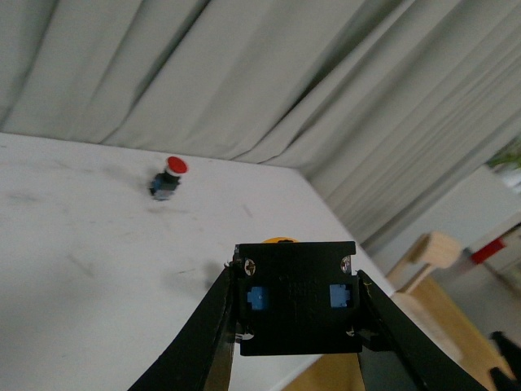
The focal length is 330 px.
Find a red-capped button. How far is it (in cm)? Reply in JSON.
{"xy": [177, 166], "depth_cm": 54.1}
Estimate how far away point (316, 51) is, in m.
0.616
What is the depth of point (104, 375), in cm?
32.9
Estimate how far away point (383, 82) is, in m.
0.827
